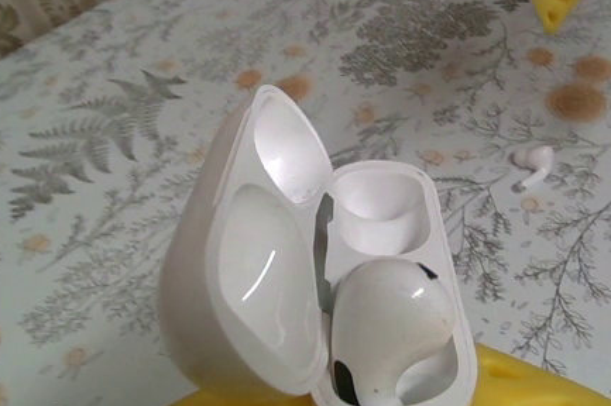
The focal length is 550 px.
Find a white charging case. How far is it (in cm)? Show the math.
Position in the image: (247, 300)
Opposite edges: (181, 220), (473, 388)
Span in the image = sqrt((473 - 181)^2 + (388 - 220)^2) = 337 px
Physical span: about 4.0 cm
Distance from the camera = focal length * physical span / span in the image = 550 * 4.0 / 337 = 6.5 cm
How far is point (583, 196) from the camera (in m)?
0.31
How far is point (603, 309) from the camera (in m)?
0.27
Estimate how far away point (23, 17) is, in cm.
49.8
